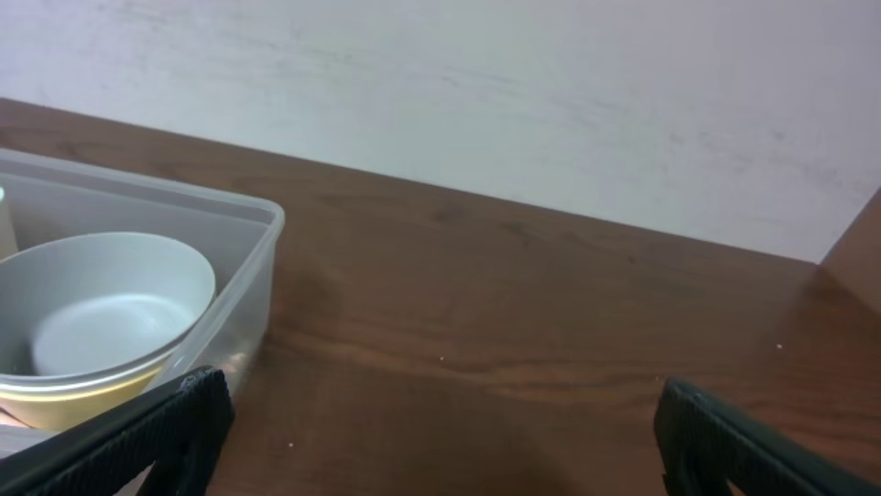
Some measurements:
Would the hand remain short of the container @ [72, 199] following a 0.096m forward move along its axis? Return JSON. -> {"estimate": true}
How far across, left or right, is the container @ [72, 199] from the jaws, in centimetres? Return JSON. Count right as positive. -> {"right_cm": -23.7}
